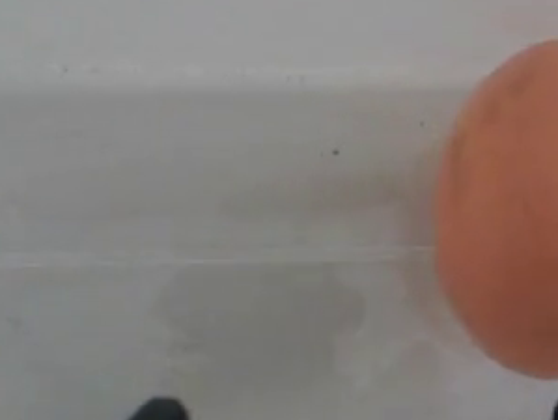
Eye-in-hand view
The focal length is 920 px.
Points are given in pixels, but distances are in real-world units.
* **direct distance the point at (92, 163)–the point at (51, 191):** 1 centimeter
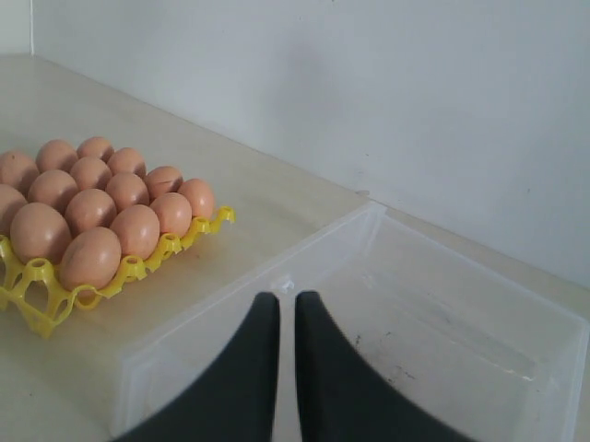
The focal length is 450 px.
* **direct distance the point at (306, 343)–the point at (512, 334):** 46 centimeters
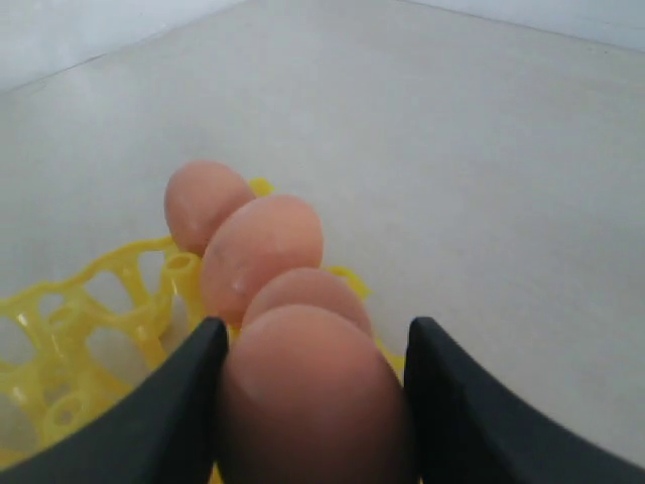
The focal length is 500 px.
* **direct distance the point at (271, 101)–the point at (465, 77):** 16 centimeters
